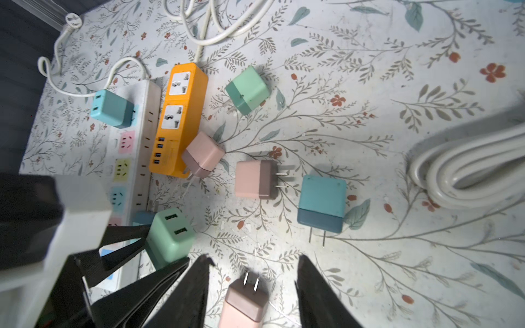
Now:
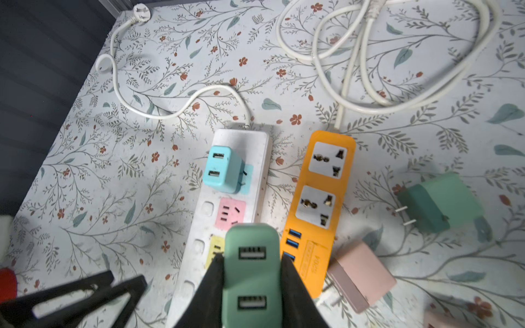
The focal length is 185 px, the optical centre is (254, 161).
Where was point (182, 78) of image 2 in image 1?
[106, 63]
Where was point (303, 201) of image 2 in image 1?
[166, 116]
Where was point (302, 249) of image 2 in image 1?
[165, 147]
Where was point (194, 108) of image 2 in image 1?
[114, 82]
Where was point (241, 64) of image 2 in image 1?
[142, 38]
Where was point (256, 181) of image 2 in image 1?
[140, 114]
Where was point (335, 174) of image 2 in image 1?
[183, 91]
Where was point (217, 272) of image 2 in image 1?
on the gripper
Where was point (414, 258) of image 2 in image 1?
[242, 135]
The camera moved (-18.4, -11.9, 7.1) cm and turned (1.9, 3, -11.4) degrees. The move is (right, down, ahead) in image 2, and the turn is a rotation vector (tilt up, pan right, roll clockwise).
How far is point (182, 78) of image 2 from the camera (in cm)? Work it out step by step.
In image 1: (106, 63)
Lens distortion: small, but non-square pixels can throw off triangulation
Depth by eye ≈ 34.8 cm
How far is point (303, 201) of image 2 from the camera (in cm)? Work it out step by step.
In image 1: (166, 116)
Lens distortion: small
Corrected for the turn = (166, 116) rotated by (-1.9, -3, 11.4) degrees = (165, 104)
Disparity in x = 165 - 303 = -138 px
Pixels from centre = 165 - 254 = -89 px
Depth = (focal length × move right - pixels from centre × move ahead) / disparity = (185 × (-18.4) - (-89) × 7.1) / (-138) = (-3404 - (-631.9)) / (-138) = -2772.1 / (-138) = 20.1 cm
